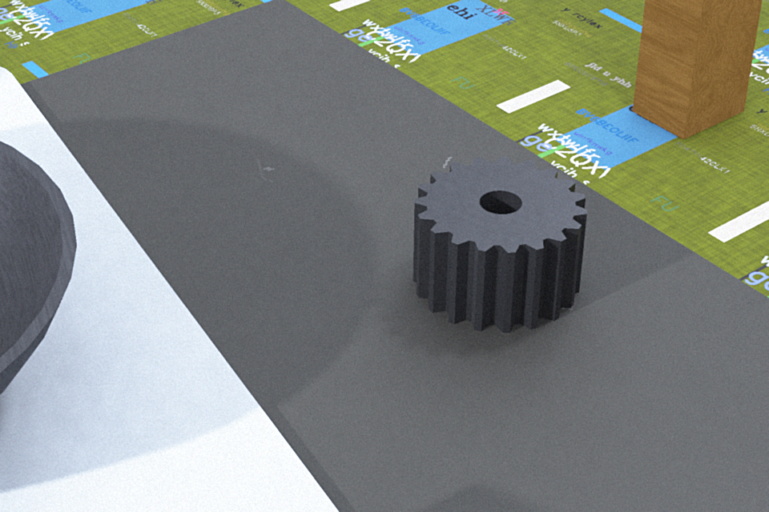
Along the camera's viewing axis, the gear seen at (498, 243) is 35.7 cm out.
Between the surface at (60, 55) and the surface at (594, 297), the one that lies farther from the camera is the surface at (60, 55).
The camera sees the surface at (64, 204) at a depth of 34.6 cm.
